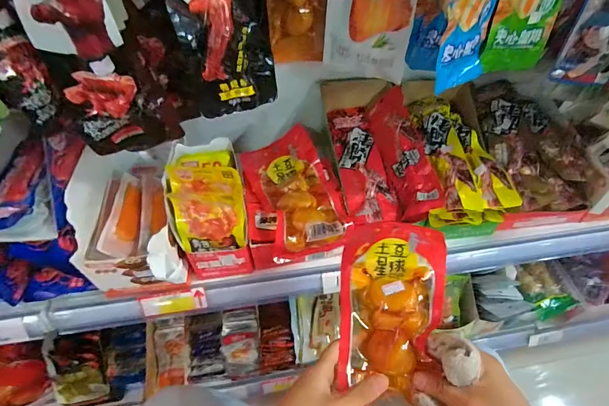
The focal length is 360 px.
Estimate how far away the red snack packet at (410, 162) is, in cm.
57.7
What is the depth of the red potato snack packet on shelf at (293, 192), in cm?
53.8
